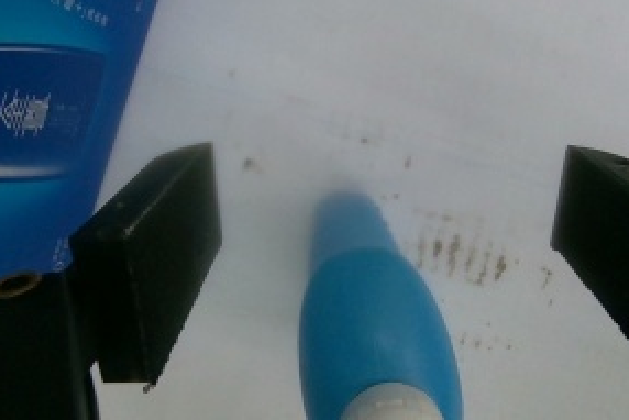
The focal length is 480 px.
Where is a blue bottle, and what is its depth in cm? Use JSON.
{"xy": [374, 322], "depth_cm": 14.9}
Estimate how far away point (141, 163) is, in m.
0.302
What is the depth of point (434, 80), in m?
0.309
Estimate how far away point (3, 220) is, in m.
0.208
